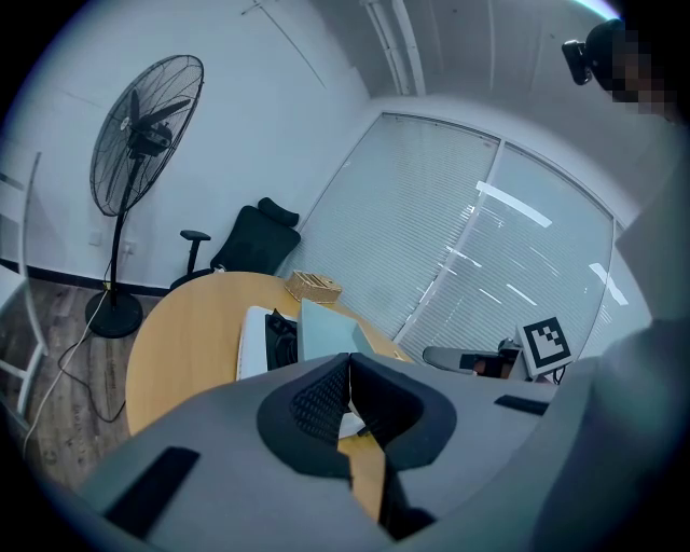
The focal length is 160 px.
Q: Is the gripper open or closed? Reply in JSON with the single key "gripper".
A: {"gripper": "closed"}
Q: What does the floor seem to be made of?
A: The floor seems to be made of wood or wood-look planks.
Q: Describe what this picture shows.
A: A fisheye view from a gripper shows a round table with a few items on it, in a white-walled room with a black standing fan, chairs and large glass panels with blinds.
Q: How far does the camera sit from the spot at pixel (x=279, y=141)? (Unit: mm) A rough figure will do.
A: From the lens, the spot at pixel (x=279, y=141) is about 957 millimetres away.
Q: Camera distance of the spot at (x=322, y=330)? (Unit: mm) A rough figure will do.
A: The depth of the spot at (x=322, y=330) is 333 millimetres.
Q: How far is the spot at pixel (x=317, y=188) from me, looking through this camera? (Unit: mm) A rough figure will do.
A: The spot at pixel (x=317, y=188) sits 1330 millimetres from the camera.
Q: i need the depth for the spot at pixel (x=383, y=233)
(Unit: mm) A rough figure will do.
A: The range from the camera to the spot at pixel (x=383, y=233) is 1003 millimetres.
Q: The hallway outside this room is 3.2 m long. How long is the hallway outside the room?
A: The hallway is 3.2 m long.
